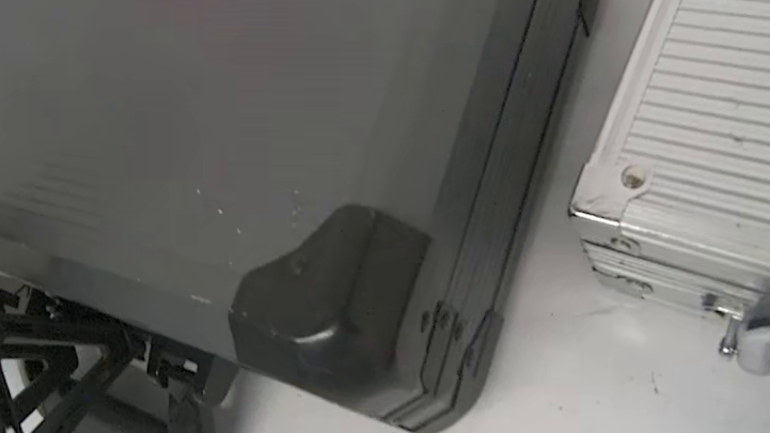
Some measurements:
Q: How wide does the hand have to open to take the black corner cap at <321, 307>? (Unit: inches)
A: 2.0 inches.
Q: Compare the depth of the dark grey case and the black corner cap at <321, 307>; which is closer to the camera?
A: The black corner cap.
